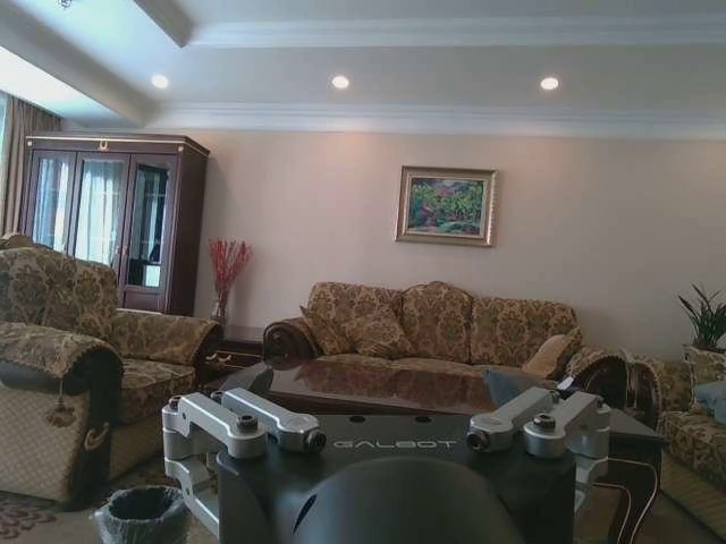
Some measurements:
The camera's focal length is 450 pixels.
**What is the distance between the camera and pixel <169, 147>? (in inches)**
145.2 in.

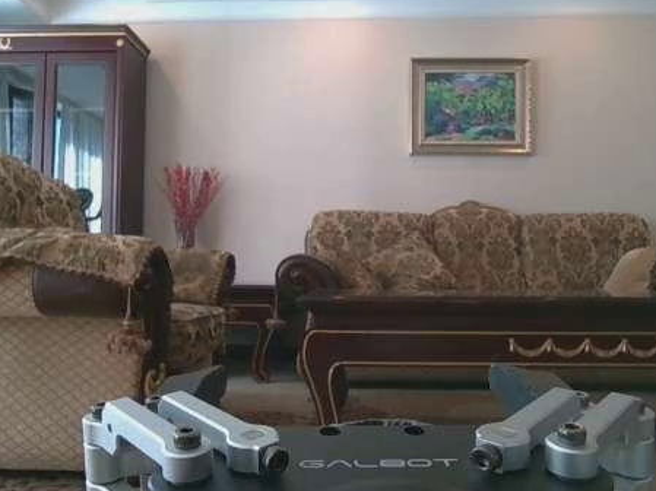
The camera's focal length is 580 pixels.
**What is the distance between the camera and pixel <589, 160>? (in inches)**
148.6 in.

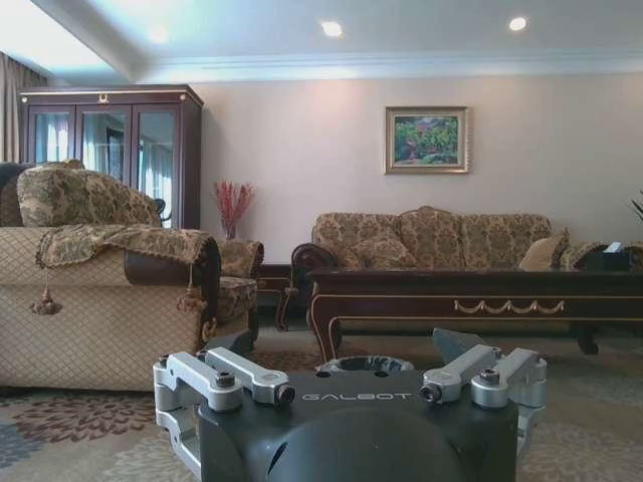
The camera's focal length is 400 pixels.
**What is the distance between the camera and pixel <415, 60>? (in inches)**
149.5 in.

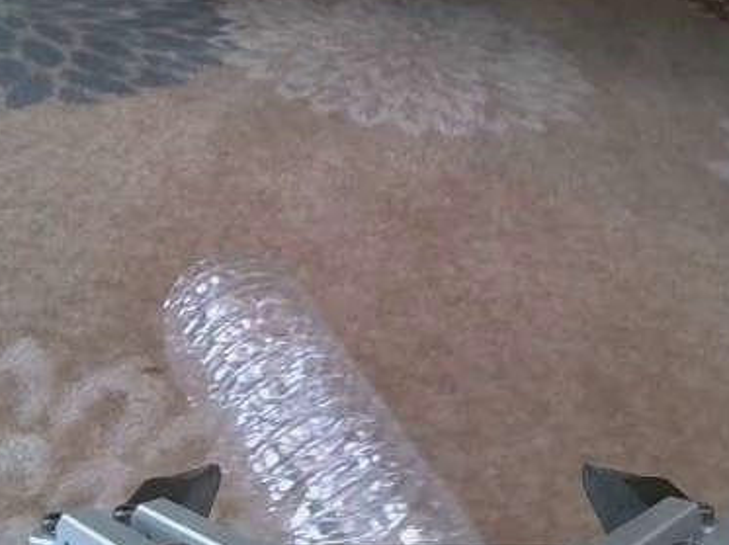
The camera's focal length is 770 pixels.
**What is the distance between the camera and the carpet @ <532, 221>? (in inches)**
19.1 in.

